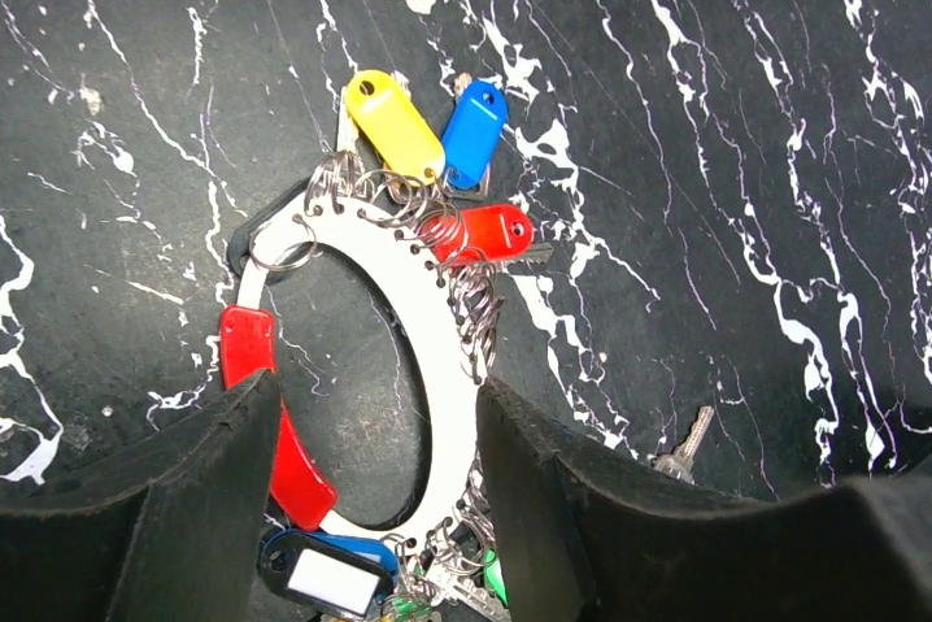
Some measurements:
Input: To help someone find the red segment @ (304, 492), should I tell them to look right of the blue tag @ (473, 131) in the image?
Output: no
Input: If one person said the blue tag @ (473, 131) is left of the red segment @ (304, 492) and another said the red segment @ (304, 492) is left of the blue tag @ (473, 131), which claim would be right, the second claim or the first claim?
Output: the second claim
